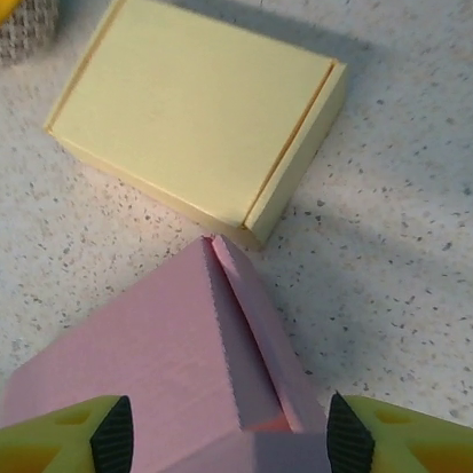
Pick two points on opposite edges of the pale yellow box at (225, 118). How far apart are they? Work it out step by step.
True size ~ 15.5 cm
Edges: (89, 45), (308, 164)
Apparent size = sqrt((308 - 89)**2 + (164 - 45)**2) = 249 px
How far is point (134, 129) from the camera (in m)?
0.257
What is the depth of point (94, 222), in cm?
30.3
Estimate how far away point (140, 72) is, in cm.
26.3
